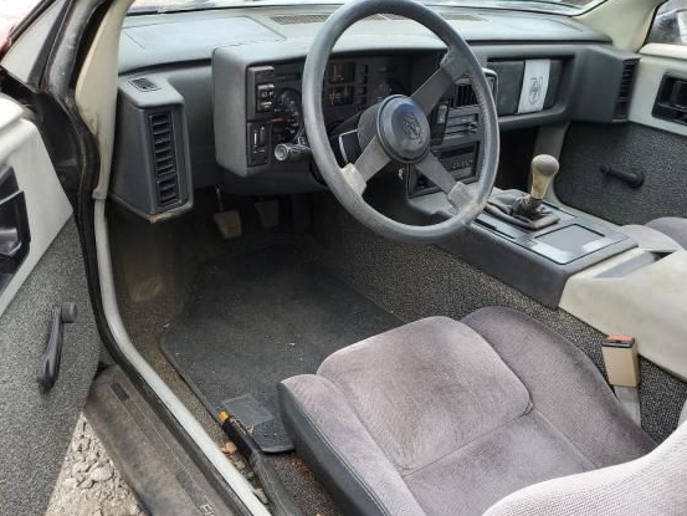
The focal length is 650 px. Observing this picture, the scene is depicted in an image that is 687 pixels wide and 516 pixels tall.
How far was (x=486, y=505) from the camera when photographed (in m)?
1.07

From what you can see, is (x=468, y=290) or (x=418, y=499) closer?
(x=418, y=499)

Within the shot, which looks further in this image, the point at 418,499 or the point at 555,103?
the point at 555,103

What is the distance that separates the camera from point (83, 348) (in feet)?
4.71

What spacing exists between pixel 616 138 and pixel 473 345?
4.74ft

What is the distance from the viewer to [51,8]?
1.17 m

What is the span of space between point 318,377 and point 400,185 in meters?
0.78

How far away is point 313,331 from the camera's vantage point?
200 centimetres

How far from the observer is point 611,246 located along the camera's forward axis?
1.53 meters

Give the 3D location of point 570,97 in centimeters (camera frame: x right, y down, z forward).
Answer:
(85, -60, 241)

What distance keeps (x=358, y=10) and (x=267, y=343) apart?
1.05 m

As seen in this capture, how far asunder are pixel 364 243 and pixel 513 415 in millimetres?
972

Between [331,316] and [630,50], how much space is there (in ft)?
4.85

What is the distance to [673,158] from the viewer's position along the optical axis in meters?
2.24

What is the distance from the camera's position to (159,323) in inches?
75.7

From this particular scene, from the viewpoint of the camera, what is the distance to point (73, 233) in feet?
4.58

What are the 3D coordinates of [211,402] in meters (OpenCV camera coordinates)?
(-0.34, 0.38, 1.69)

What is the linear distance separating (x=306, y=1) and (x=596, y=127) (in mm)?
1221

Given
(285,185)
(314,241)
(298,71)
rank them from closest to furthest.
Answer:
(298,71) → (285,185) → (314,241)

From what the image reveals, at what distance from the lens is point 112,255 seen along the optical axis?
1743 millimetres

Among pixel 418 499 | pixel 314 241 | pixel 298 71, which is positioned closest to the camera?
pixel 418 499

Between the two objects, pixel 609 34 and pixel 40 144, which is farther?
pixel 609 34

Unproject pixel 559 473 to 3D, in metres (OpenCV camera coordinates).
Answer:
(0.39, 0.38, 1.15)
